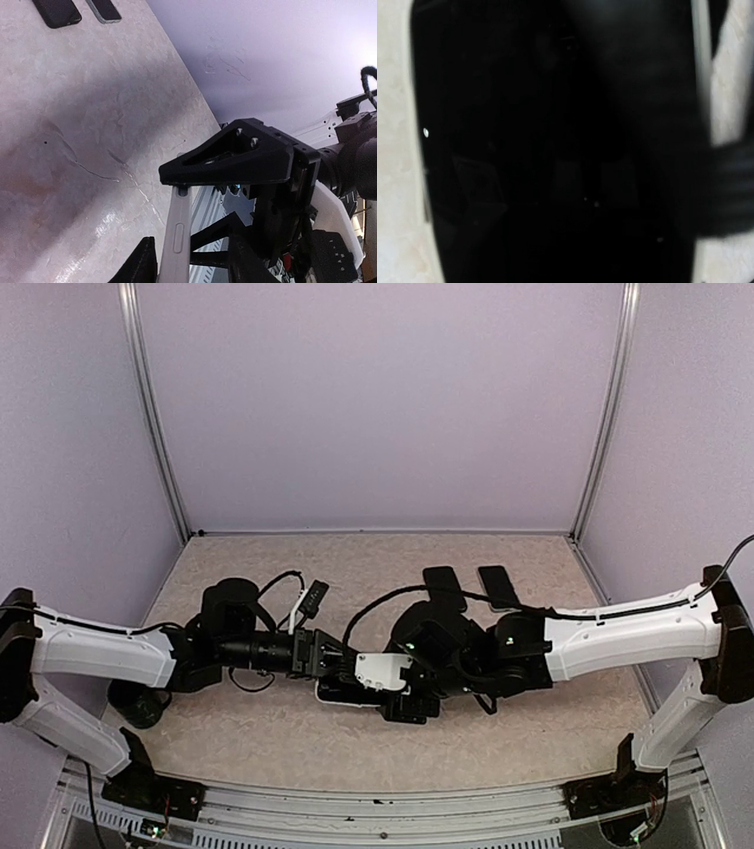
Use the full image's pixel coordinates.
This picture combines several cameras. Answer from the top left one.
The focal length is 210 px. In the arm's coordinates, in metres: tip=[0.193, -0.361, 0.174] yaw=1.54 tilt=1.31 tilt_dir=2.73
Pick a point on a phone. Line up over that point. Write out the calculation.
Phone: pixel (175, 242)
Spot straight below the gripper: (64, 249)
Gap right in the picture ≈ -0.018 m (measured in the arm's xy plane; from this camera angle, the point appears right of the landing spot)
Gap up in the picture ≈ -0.002 m
Picture right, in the arm's axes = (cos(yaw), sin(yaw)) = (cos(1.54), sin(1.54)) = (0.031, 1.000)
Picture up, in the arm's axes = (-sin(yaw), cos(yaw)) = (-1.000, 0.031)
Move = gap right × picture right + gap up × picture up = -0.018 × (0.031, 1.000) + (-0.002) × (-1.000, 0.031) = (0.001, -0.018) m
Target = tip + move = (0.193, -0.361) + (0.001, -0.018) = (0.194, -0.379) m
Length of the move = √(0.001² + (-0.018)²) = 0.018 m
Already lined up (within 0.02 m)? 0.018 < 0.02, so yes
